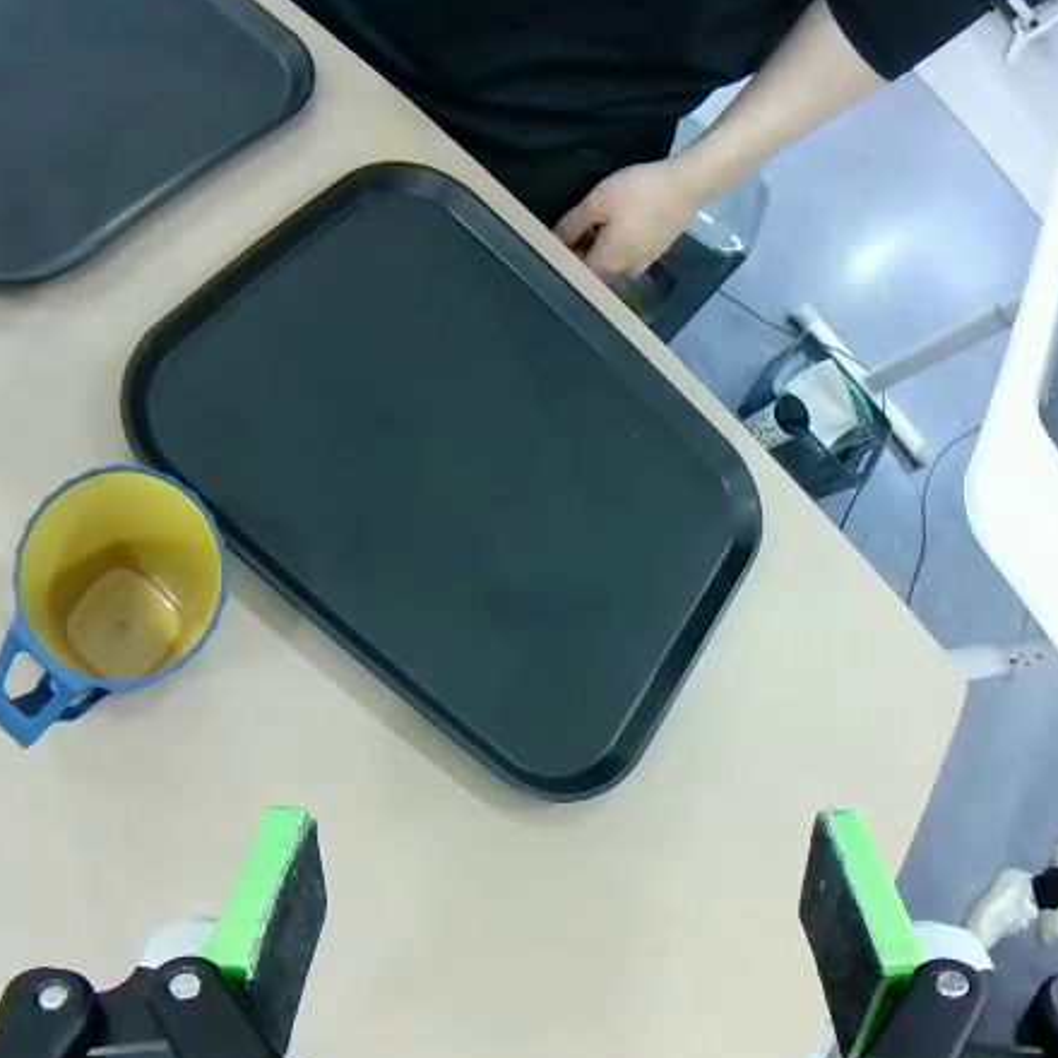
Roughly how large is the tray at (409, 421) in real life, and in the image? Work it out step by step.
Physical span: about 34.4 cm
Edges: (236, 262), (682, 679)
Apparent span = sqrt((682 - 236)^2 + (679 - 262)^2) = 611 px
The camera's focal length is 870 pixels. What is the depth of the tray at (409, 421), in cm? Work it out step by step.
Depth = focal length * physical span / apparent span = 870 * 34.4 / 611 = 49.0 cm
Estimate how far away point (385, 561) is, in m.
0.439
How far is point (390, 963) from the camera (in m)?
0.396
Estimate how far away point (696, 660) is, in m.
0.503
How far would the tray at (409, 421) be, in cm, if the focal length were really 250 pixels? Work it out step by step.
Depth = focal length * physical span / apparent span = 250 * 34.4 / 611 = 14.1 cm
